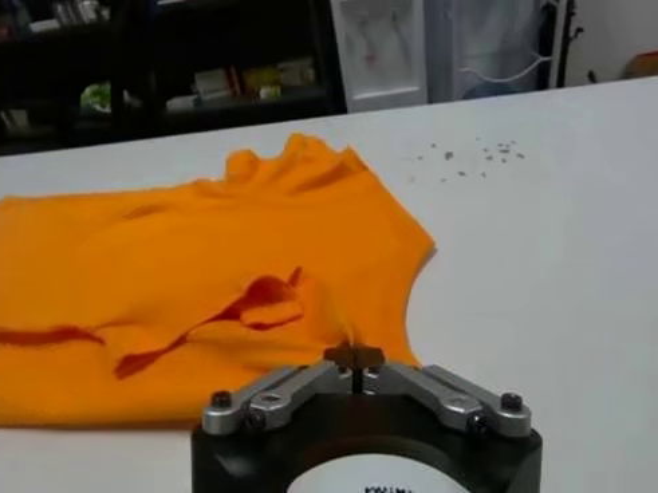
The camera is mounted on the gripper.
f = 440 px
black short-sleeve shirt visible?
no
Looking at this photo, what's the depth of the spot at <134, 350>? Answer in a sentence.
It's roughly 30.0 cm from the lens.
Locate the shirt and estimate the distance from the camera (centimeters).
<140, 282>, 37.3 cm
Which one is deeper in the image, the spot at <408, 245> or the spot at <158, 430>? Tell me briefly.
The spot at <408, 245>, I'd say.
